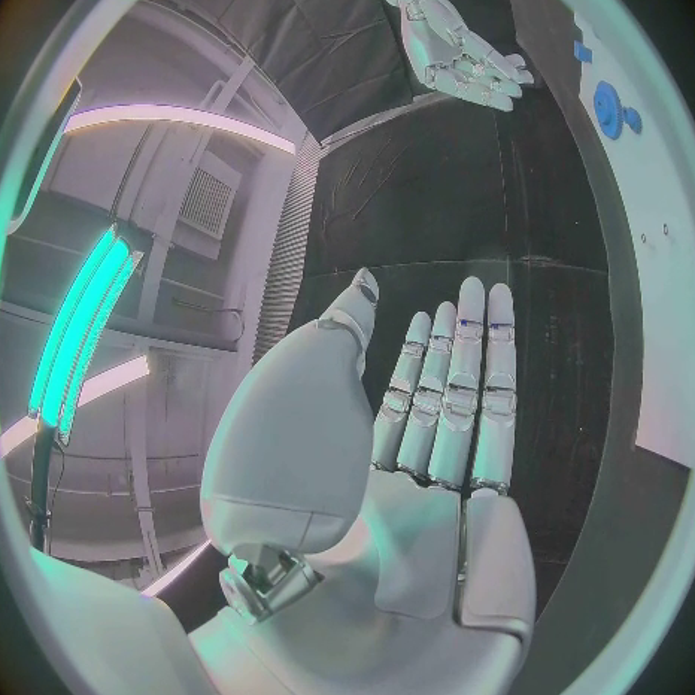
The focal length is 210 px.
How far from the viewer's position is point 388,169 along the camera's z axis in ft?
2.558

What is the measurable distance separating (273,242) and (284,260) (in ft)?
0.852

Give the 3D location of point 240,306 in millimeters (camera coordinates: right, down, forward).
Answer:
(-880, -272, 1521)

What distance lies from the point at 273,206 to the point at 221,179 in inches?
26.28

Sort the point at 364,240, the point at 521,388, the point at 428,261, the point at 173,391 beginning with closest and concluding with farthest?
the point at 521,388 < the point at 428,261 < the point at 364,240 < the point at 173,391

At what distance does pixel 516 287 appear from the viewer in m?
0.457

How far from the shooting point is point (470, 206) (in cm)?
55.2

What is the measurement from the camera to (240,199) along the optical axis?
63.84 inches

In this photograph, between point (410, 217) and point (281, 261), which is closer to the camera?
point (410, 217)

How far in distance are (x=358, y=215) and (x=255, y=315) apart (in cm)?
95.2

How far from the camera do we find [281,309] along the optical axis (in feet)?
4.040

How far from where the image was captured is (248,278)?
59.30 inches

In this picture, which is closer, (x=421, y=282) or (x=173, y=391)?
(x=421, y=282)

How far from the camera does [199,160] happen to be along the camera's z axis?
47.86 inches

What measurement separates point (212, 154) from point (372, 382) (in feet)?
6.902

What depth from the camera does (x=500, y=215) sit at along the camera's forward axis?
1.600 ft

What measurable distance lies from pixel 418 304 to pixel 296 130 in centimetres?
184.0

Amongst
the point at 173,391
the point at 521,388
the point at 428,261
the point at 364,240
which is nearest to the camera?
the point at 521,388

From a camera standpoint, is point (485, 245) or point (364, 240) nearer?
point (485, 245)

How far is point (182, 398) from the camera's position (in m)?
1.258

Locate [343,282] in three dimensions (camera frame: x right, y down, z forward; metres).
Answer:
(-0.018, -0.236, 0.900)

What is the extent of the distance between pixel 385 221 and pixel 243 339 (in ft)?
4.098

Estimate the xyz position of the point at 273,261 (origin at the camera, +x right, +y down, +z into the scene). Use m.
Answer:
(-0.545, -0.506, 1.381)
